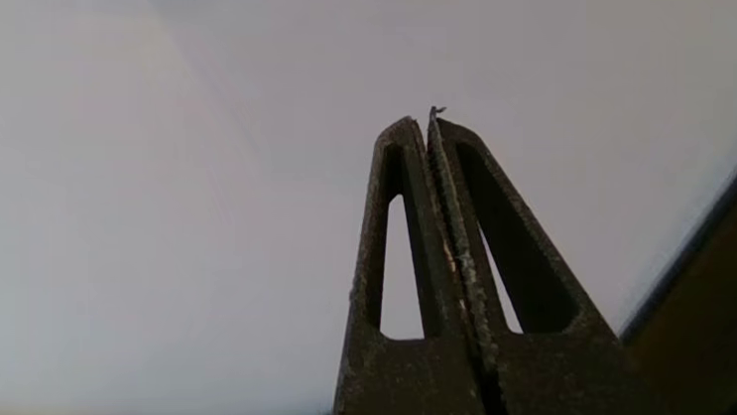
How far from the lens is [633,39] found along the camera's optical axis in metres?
0.41

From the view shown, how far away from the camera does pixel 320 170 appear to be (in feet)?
1.56

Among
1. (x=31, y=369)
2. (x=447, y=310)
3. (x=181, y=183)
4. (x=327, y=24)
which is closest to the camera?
(x=447, y=310)

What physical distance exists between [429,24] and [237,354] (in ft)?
1.42

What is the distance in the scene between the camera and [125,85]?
1.317 ft

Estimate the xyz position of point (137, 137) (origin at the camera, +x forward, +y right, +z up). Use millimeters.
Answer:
(436, -162, 48)

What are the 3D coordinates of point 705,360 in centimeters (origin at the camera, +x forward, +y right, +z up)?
(78.9, 39.9, -18.1)

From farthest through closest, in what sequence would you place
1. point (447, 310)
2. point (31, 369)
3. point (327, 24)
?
point (31, 369)
point (327, 24)
point (447, 310)

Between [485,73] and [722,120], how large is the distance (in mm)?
191

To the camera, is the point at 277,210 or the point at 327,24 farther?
the point at 277,210

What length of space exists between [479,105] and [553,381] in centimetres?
37.6

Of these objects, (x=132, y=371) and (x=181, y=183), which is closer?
(x=181, y=183)

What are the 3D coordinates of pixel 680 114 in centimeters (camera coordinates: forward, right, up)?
(46.5, 22.3, 6.7)

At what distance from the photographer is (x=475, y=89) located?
0.43 m

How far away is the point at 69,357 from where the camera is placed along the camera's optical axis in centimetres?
65.8

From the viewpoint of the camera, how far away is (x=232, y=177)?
473mm

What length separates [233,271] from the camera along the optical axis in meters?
0.56

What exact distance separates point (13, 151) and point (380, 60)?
0.873 ft

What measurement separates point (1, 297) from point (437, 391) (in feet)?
1.97

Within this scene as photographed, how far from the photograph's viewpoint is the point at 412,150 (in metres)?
0.12

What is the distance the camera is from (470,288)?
0.303ft

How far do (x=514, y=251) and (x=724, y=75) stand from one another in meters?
0.41

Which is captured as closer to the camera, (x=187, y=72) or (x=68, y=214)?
(x=187, y=72)
